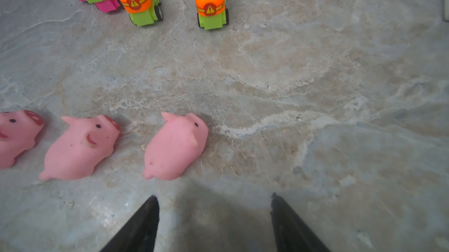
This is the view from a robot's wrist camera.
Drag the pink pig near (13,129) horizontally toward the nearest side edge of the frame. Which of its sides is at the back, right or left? Right
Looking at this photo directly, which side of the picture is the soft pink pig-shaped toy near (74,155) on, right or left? Left
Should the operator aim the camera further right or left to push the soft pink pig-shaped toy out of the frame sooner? Right
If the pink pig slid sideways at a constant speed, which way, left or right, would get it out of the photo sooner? Left
